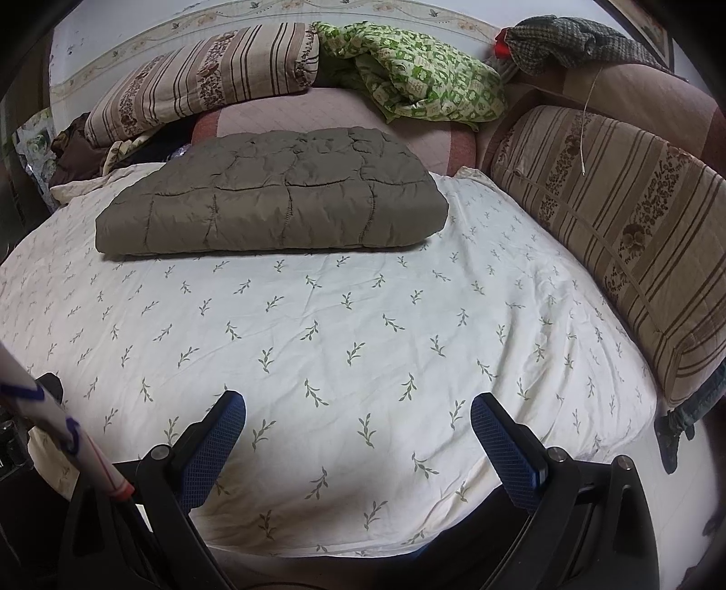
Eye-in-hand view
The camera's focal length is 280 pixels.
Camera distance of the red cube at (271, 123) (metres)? No red cube in view, so I can't say.
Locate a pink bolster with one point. (336, 113)
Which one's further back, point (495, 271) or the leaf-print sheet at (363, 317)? The more distant is point (495, 271).
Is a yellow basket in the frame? Nope
